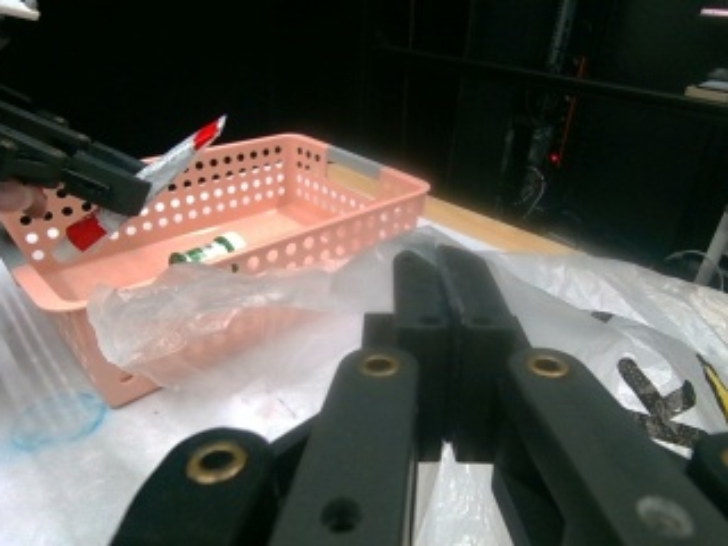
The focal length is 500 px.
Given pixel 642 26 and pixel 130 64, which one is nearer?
pixel 130 64

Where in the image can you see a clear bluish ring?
(55, 419)

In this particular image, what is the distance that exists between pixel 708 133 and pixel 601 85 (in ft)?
2.661

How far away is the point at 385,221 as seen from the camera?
15.81 inches

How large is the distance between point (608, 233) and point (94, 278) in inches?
75.80

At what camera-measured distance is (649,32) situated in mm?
1742

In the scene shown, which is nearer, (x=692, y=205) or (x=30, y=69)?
(x=30, y=69)

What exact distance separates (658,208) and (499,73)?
94.2 centimetres

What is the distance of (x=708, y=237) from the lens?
1.558 m

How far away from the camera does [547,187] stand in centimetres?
203.9

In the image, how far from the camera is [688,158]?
159.3 centimetres

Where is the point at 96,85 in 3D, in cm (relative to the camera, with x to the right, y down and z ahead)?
(-58.7, -41.4, 112.2)

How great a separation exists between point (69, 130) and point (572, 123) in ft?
6.672

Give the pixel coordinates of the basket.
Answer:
[369,205]

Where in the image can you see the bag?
(210, 301)

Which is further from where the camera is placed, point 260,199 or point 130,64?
point 130,64

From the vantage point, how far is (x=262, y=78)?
1.482 m

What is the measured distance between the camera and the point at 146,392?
31.4cm

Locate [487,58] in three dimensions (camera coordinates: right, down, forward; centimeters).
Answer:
(39.1, -67.7, 152.9)

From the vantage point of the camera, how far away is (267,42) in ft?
4.736
